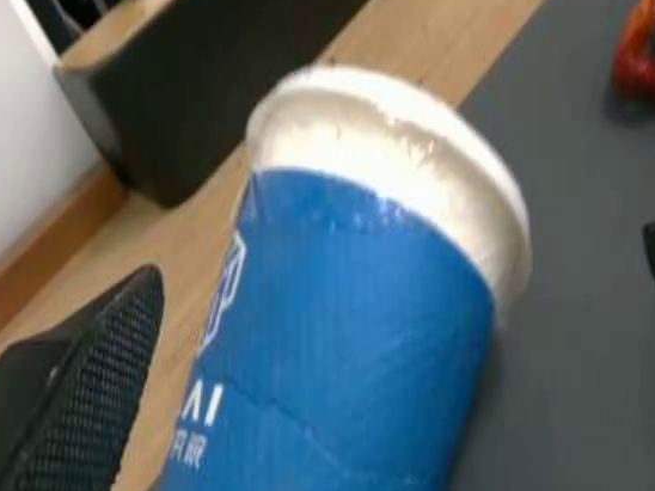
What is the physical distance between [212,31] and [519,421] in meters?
0.295

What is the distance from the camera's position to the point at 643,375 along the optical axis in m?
0.191

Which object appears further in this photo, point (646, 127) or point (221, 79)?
point (221, 79)

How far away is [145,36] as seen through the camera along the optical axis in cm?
37.6

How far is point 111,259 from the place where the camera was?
0.418m

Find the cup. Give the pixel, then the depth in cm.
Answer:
(341,350), 14.3 cm

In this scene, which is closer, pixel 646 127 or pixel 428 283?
pixel 428 283

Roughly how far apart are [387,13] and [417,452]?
380 mm

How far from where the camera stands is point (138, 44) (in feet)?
1.227

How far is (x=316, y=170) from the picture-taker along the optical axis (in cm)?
15.5

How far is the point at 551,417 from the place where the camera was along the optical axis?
0.655 feet

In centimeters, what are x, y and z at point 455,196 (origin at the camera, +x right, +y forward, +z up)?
(3.4, 15.3, 1.0)

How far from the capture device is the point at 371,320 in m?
0.145

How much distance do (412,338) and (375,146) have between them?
38mm

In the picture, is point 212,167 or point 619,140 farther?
point 212,167

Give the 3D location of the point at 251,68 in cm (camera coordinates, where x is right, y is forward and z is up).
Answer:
(-5.6, 43.2, 9.9)

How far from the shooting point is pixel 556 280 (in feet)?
0.767

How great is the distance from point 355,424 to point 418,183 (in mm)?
48
